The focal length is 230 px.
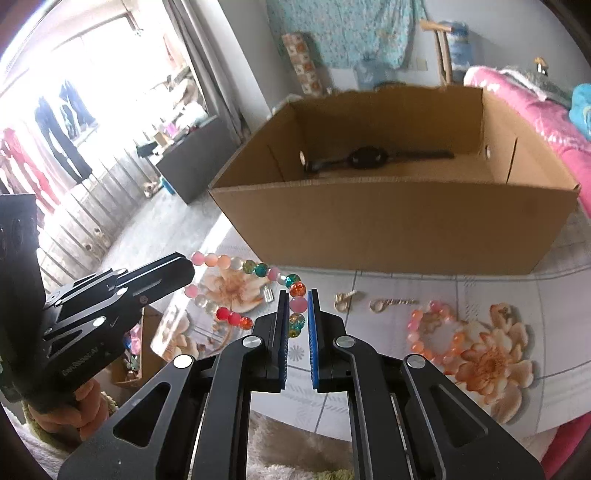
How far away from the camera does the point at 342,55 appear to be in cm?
146.2

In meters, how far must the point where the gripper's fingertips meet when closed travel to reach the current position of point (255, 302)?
0.132

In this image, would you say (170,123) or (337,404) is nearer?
(337,404)

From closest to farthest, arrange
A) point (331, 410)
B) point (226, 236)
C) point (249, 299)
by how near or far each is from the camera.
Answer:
point (331, 410), point (249, 299), point (226, 236)

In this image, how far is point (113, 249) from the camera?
1651mm

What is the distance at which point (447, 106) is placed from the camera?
0.241m

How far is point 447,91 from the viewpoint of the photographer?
223 mm

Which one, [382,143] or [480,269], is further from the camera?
[382,143]

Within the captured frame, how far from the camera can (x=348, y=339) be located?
0.078m

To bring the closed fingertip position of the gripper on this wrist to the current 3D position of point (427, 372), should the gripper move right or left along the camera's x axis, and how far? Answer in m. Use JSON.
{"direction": "right", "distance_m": 0.040}

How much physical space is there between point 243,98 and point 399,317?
1.970 meters

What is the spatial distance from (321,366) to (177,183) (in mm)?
1627

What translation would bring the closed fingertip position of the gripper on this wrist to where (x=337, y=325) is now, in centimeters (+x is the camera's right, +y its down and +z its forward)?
(1.4, -0.2, -3.8)

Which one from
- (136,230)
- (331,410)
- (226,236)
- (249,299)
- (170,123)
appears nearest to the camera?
(331,410)

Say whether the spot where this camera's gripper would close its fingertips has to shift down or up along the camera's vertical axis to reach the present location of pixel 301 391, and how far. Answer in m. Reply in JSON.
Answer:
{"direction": "down", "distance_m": 0.097}

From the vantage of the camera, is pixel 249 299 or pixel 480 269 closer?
pixel 480 269

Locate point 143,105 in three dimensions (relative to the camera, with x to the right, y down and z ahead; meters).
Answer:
(-1.733, -1.509, 1.685)

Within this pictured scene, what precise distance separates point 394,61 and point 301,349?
6.996 feet

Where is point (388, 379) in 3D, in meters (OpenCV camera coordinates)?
(0.029, 0.047, 0.063)

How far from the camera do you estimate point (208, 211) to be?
1322 millimetres

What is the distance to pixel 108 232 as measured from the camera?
1697 mm

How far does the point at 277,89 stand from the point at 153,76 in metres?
1.533

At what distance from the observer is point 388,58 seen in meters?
1.342

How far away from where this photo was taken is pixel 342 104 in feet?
1.000

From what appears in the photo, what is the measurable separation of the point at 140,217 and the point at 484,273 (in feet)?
7.760

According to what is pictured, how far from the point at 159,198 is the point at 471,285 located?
2.307m

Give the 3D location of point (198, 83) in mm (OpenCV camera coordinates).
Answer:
(-830, -1280, 1354)
